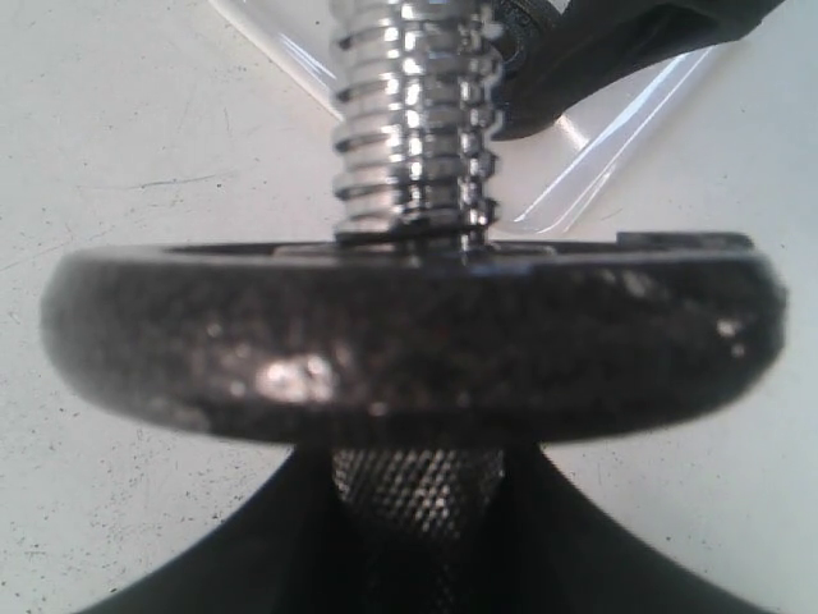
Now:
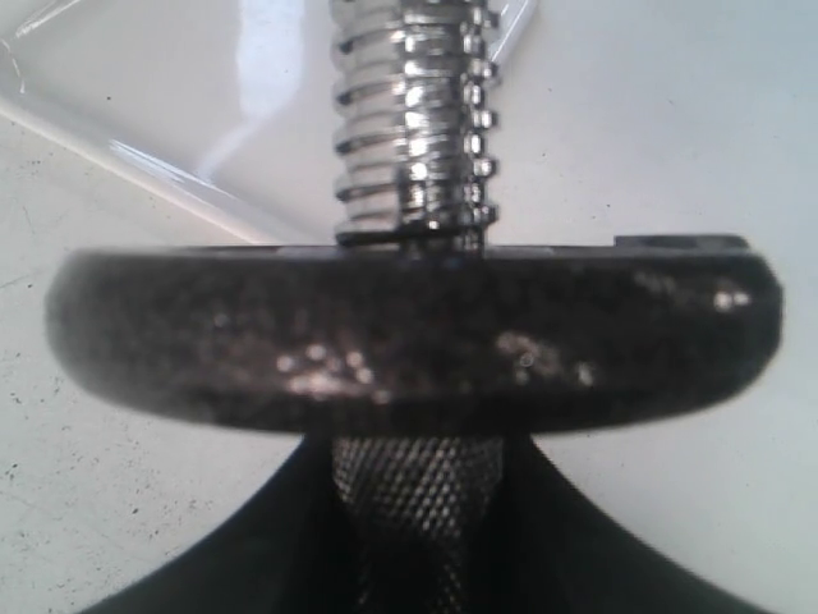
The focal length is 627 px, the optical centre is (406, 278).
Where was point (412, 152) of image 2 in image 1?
moved
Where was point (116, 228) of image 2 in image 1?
[303, 150]
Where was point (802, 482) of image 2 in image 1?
out of view
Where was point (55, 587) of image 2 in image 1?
[195, 473]
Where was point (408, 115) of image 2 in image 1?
moved
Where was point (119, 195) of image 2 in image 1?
[311, 119]
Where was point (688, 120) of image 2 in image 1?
out of view
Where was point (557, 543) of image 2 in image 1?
on the gripper
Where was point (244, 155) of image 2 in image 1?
hidden
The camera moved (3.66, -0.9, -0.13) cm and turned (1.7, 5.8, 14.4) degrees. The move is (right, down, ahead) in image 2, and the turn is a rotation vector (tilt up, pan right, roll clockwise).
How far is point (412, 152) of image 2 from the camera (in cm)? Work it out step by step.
In image 1: it moved, so can't triangulate
Depth ~ 8.1 cm
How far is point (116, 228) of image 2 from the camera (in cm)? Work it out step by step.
In image 1: (303, 150)
Lens distortion: small
Without the rotation = (303, 150) rotated by (-1.7, -5.8, -14.4) degrees = (211, 204)
Shift in x = 211 - 116 = 95 px
Pixels from centre = 211 - 406 = -195 px
Depth = (focal length * move right - pixels from centre * move ahead) / shift = (627 * 3.66 - (-195) * (-0.13)) / 95 = (2294.82 - 25.35) / 95 = 2269.47 / 95 = 23.9 cm
